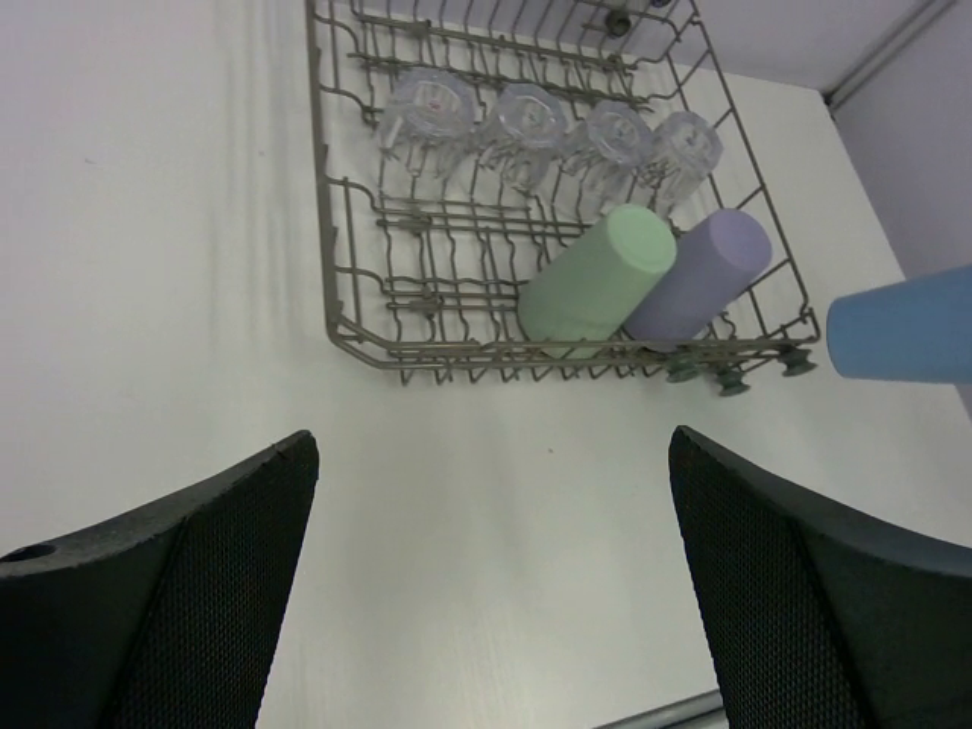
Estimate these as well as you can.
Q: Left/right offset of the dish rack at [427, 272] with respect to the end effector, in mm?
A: Left: 56 mm.
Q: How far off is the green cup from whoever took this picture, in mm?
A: About 455 mm.
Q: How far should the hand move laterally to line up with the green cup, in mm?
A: Right: 69 mm.
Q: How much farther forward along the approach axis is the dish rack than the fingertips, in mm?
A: About 316 mm.
